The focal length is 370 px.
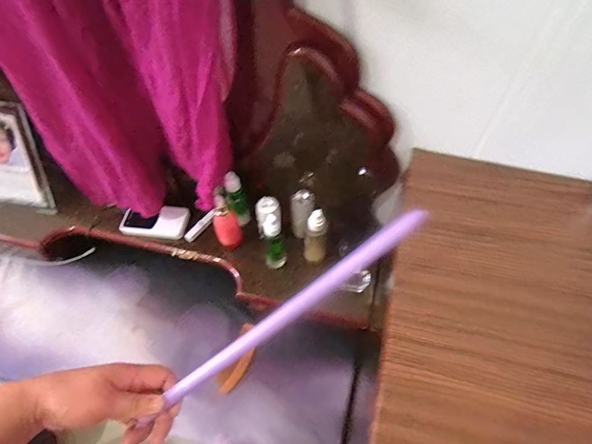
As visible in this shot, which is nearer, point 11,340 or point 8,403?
point 8,403

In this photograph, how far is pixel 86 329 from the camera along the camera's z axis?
82.0 centimetres

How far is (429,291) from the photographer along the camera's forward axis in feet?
1.53

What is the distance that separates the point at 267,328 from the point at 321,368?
1.472 ft

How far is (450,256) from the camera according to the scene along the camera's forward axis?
0.49 m

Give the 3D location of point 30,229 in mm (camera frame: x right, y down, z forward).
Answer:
(-659, 19, 910)

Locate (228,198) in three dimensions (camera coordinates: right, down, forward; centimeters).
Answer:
(-14.1, -4.9, 76.3)

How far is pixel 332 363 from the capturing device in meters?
0.75

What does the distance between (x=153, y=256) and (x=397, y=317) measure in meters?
0.64

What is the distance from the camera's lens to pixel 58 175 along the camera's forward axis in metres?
0.84

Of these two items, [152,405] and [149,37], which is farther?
[149,37]

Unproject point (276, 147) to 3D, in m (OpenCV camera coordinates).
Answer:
(-0.042, -0.158, 0.774)

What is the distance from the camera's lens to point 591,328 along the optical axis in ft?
1.43

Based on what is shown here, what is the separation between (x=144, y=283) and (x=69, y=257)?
21.2 cm

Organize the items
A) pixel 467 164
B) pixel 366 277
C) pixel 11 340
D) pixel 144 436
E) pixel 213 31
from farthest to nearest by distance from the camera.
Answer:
1. pixel 11 340
2. pixel 366 277
3. pixel 467 164
4. pixel 213 31
5. pixel 144 436

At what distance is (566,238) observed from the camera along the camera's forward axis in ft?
1.70

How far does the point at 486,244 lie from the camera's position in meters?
0.51

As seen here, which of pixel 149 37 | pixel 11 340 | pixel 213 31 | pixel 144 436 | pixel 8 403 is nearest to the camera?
pixel 8 403

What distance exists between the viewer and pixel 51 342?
0.81 m

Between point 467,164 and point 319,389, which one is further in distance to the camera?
point 319,389

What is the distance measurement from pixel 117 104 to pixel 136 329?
48.7cm

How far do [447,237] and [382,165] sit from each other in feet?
1.15

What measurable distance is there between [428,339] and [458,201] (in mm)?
215
